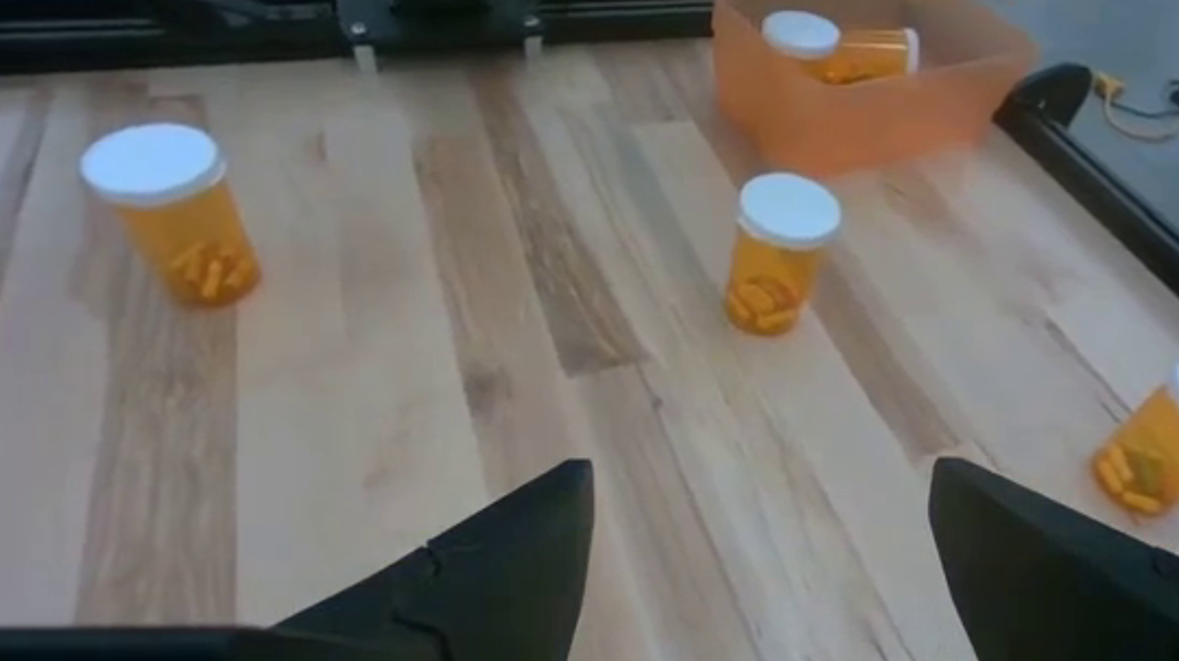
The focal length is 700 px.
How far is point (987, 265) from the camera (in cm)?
41.1
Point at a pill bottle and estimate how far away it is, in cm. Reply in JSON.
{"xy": [153, 166], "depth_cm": 27.0}
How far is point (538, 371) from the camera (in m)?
0.32
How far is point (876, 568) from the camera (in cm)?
27.8
